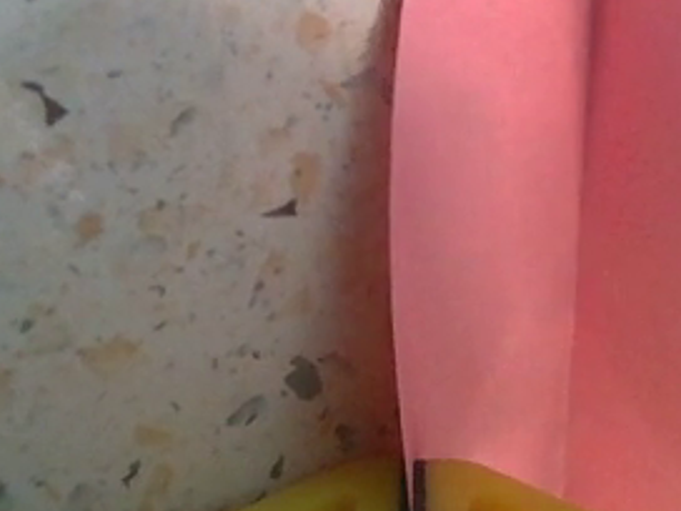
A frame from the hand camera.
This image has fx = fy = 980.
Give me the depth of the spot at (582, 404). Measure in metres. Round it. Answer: 0.11m
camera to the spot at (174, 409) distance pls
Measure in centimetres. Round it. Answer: 8cm
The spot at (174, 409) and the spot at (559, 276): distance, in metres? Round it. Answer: 0.05m
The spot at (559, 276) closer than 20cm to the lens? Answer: yes
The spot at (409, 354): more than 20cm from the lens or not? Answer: no
